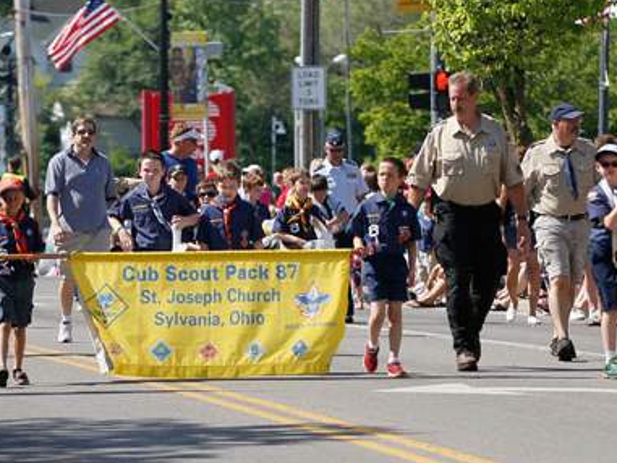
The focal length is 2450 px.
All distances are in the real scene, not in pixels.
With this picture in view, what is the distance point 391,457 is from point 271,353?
5139 mm

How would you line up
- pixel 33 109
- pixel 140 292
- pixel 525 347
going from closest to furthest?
pixel 140 292 → pixel 525 347 → pixel 33 109

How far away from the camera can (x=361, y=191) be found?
28.2 m

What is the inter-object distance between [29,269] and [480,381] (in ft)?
10.6

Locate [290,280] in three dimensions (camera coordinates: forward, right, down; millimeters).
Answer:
(17370, -126, 350)

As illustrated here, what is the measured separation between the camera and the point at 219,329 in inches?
680

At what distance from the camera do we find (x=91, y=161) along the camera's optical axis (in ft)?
67.8

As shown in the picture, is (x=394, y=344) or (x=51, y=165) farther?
(x=51, y=165)

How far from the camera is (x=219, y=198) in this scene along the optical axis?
24.2 meters

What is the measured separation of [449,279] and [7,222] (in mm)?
3156

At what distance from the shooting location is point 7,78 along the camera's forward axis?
210 feet

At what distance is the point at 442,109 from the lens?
34663 millimetres

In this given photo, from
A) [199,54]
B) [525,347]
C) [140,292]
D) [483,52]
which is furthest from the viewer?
[199,54]

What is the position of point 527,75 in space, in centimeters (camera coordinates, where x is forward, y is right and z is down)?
(4049, 361, -258)

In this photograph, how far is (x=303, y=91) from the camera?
3659 cm

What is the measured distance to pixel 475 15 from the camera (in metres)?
38.2

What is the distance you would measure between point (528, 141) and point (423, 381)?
22552mm

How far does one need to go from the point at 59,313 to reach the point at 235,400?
39.4 ft

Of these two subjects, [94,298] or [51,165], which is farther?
[51,165]

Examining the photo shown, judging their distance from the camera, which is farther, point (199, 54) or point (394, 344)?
point (199, 54)

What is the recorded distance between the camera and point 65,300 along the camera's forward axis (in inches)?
828

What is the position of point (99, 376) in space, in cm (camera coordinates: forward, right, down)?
(1777, -151, 105)

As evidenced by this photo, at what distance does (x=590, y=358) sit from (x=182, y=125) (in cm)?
814
